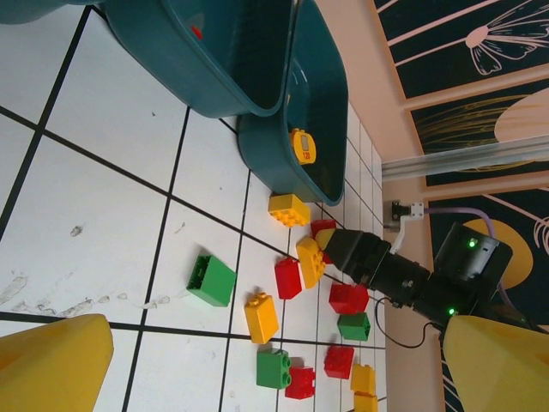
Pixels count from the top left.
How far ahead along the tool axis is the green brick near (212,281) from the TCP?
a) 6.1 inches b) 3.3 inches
a

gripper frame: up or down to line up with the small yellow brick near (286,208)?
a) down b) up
a

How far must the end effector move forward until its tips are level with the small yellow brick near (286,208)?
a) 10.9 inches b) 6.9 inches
a

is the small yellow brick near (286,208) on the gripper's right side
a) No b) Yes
b

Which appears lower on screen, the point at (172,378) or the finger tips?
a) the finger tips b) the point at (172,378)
b

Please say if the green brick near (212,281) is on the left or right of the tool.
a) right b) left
b

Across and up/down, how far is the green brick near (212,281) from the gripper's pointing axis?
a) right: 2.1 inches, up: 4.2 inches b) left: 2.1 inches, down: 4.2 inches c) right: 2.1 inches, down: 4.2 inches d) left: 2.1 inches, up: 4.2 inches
b

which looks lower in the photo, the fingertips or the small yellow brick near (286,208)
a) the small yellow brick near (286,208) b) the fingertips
b

